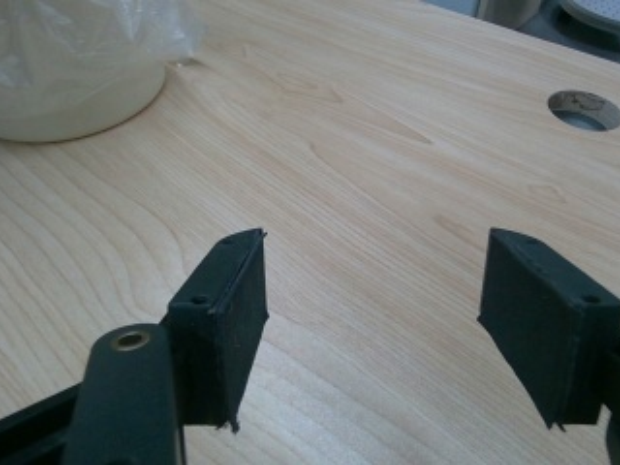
Say how far the bin at pixel x=55, y=92 is from the spot at pixel x=454, y=43. Tell me briefly. -> About 11.4 inches apart.
What's the z-distance of the bin at pixel x=55, y=92 from the camera? Tell me briefly. -> Looks like 9.5 inches.
What distance separates the spot at pixel x=301, y=371 from the camera? Tell me briefly. -> Estimated at 6.7 inches.
